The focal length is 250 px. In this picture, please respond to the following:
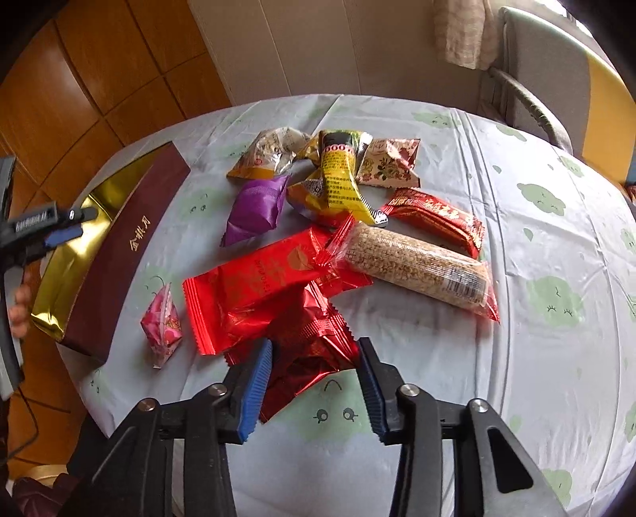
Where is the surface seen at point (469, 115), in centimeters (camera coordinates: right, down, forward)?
(22.6, -23.4, 23.9)

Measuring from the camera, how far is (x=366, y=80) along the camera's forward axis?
2.894 ft

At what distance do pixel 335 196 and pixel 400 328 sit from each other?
0.095 m

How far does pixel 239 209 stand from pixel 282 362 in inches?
4.38

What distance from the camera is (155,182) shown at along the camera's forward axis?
0.222 meters

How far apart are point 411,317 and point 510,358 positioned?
0.244 feet

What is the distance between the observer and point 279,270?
149 mm

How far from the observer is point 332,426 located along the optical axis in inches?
4.50

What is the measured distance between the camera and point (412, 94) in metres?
0.858

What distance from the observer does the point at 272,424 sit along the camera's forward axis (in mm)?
119

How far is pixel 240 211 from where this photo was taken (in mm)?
166

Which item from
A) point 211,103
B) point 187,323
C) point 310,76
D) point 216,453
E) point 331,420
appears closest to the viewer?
point 216,453

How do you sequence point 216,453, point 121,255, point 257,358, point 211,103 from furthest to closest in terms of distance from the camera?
point 211,103 → point 121,255 → point 257,358 → point 216,453

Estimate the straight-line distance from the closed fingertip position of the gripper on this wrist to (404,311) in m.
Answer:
0.057

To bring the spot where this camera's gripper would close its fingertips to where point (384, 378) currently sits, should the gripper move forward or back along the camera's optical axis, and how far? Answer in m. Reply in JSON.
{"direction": "back", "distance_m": 0.048}

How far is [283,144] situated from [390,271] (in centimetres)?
17.2

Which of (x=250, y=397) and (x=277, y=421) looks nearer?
(x=250, y=397)

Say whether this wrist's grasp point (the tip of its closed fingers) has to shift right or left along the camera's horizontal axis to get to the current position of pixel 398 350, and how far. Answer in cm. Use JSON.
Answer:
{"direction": "right", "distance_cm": 4.8}

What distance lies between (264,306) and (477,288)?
0.414ft

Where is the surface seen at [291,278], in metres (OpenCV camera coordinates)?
(-0.013, 0.000, 0.145)

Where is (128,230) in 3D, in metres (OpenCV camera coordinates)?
(-0.184, -0.048, 0.192)

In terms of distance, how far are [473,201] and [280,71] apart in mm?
1331

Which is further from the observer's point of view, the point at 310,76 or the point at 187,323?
the point at 310,76

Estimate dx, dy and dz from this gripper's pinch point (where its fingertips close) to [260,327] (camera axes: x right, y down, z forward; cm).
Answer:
(-3.1, -0.8, 0.9)

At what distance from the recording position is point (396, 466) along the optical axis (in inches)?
3.75

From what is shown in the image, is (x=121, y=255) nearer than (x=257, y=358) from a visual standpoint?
No

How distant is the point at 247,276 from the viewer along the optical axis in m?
0.151
